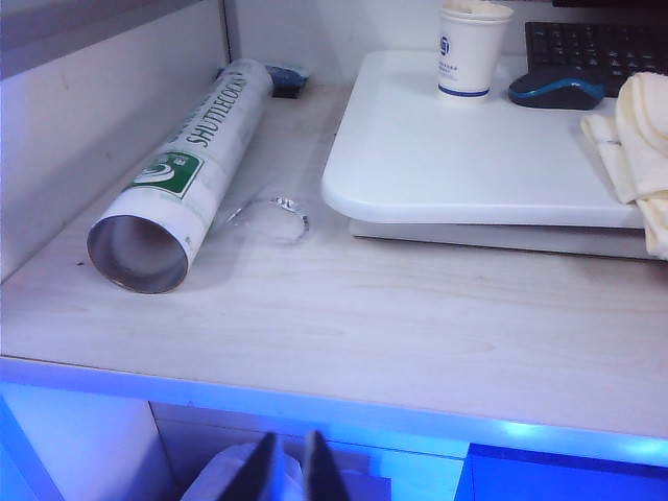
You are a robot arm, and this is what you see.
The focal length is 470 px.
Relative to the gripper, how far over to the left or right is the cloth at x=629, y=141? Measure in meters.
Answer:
Right: 0.229 m
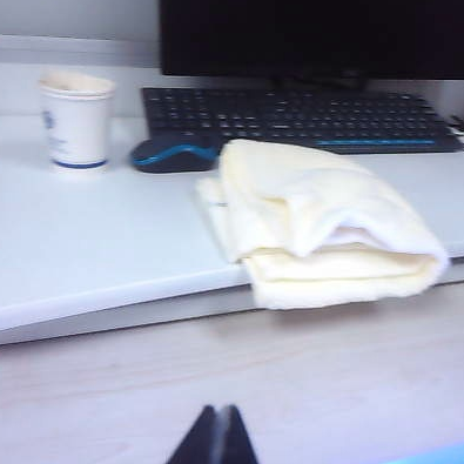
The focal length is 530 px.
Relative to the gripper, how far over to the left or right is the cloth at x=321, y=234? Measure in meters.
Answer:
Right: 0.041 m
